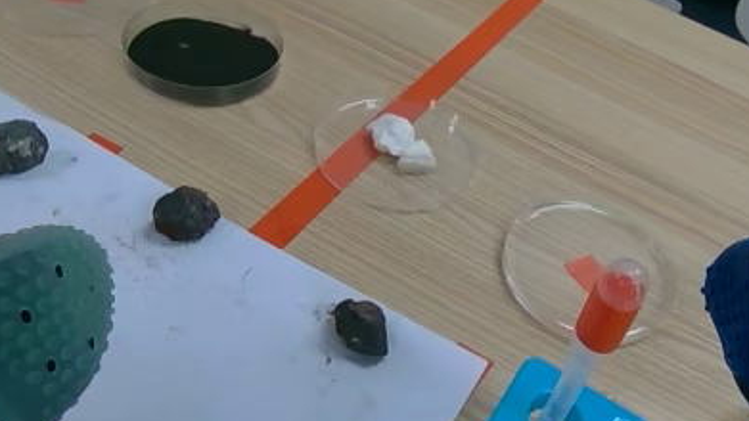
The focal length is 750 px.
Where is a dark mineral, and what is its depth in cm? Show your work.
Pixel: (16, 148)
Edge pixels: (11, 121), (17, 172)
Apparent size = √((17 - 11)² + (172 - 121)²) = 51 px
Real size ≈ 2.4 cm
Distance from the camera = focal length × real size / apparent size = 750 × 2.4 / 51 = 35.3 cm
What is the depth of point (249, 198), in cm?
37.9
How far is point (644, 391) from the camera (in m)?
0.36
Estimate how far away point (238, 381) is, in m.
0.31
